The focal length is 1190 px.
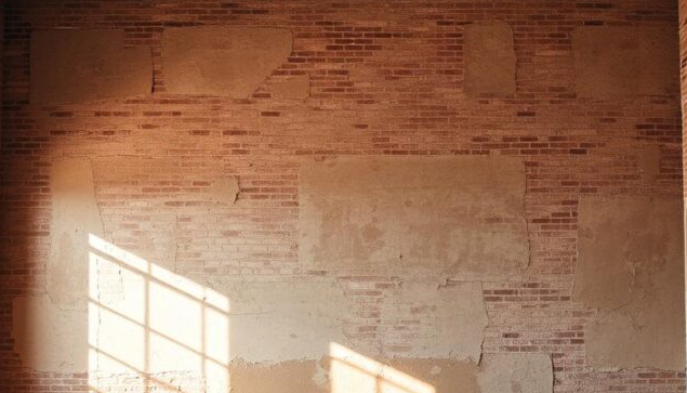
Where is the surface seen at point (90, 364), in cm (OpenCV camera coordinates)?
(-268, 177, 1252)

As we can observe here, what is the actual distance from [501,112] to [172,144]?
3.58 m

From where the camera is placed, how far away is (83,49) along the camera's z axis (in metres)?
13.0

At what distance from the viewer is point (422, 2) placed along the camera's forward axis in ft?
42.7

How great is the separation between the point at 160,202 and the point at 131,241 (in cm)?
52

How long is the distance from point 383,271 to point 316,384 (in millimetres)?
1396

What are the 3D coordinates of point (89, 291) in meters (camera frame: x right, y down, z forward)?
(-2.71, 1.01, 12.62)

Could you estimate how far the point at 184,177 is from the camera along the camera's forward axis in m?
12.8

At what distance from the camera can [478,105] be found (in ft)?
42.2

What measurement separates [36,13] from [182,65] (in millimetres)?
1715

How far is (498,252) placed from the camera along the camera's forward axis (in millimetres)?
12672

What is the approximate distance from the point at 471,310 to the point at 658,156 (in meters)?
2.65

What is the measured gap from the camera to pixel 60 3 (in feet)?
42.7

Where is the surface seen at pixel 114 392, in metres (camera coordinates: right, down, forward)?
(-2.42, 2.06, 12.48)

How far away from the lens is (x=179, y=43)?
12.9m

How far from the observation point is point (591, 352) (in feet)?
41.2

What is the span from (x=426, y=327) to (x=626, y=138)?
3010 mm

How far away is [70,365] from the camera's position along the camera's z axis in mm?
12530
